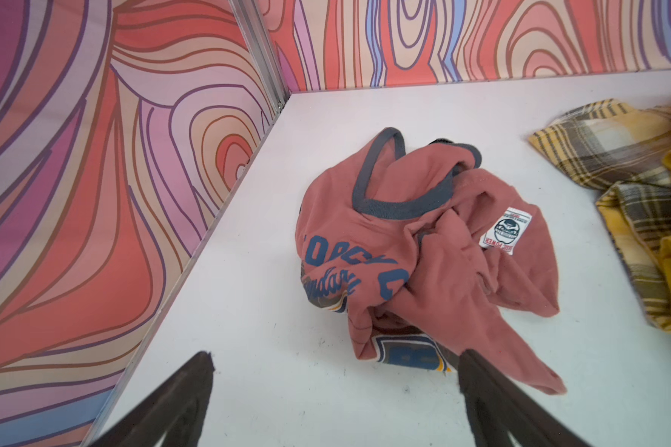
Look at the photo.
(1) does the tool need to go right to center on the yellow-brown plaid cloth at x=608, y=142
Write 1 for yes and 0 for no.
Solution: 1
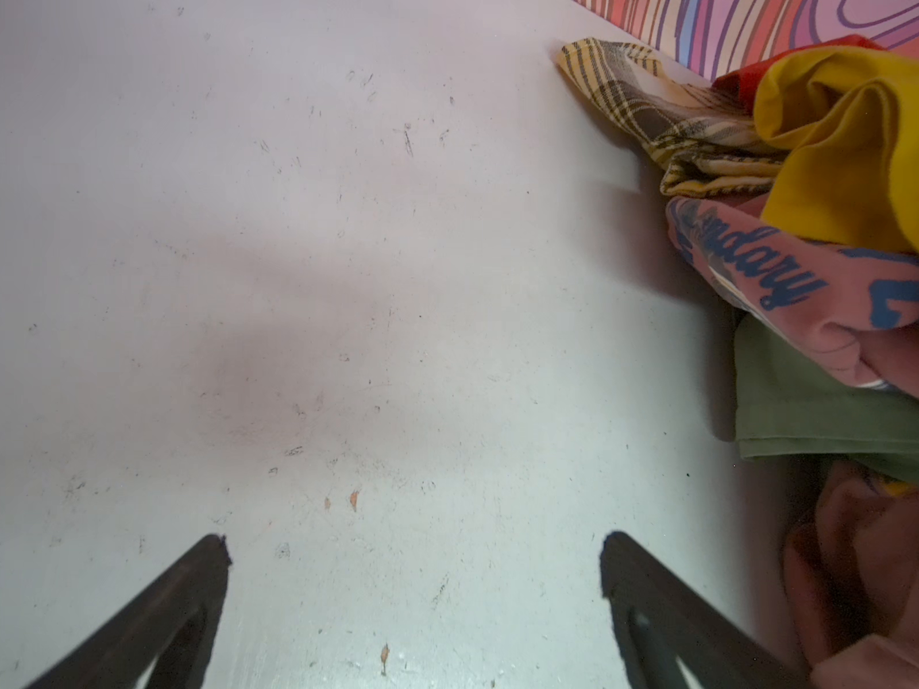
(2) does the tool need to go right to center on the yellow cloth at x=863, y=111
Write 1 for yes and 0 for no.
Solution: 1
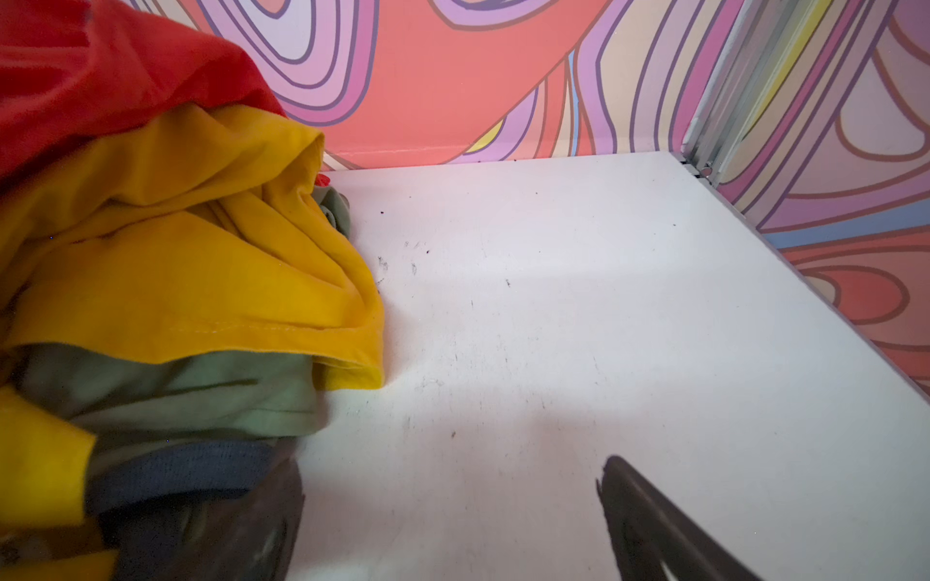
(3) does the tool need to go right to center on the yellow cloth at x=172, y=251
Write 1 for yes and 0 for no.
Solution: 0
